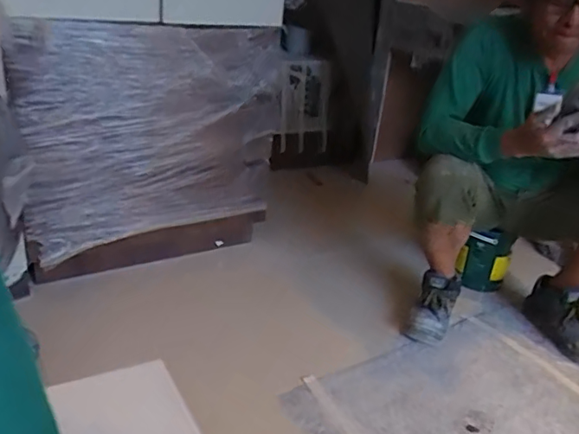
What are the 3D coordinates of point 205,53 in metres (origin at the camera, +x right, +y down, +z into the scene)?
(-0.222, -0.433, 1.447)

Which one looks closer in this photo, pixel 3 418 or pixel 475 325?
pixel 3 418

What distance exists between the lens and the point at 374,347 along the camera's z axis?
4.678 ft

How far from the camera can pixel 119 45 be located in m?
1.363

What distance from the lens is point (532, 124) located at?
107.0cm

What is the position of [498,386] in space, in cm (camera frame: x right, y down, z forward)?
(47.7, 38.7, 125.3)

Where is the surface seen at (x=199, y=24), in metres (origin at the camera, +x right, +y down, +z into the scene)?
(-0.239, -0.511, 1.452)

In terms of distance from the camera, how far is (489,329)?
142.8 centimetres

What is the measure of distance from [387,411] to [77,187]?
0.947 metres

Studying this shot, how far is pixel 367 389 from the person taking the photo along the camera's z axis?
4.182ft

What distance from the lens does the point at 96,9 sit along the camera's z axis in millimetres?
1504

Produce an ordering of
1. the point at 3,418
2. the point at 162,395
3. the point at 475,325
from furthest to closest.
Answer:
the point at 475,325 > the point at 162,395 > the point at 3,418

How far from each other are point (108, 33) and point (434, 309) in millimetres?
1079

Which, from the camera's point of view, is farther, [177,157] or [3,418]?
[177,157]

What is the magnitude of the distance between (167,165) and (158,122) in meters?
0.135

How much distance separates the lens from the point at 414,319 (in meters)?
1.413

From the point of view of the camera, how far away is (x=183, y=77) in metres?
1.416

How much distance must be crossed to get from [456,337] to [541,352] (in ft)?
0.672

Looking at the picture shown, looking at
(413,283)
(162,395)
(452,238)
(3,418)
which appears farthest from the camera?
(413,283)

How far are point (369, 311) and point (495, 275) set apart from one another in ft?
1.258

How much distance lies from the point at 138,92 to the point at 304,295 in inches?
32.01

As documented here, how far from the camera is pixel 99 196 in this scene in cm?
146.0

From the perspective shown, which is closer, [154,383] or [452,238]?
[154,383]
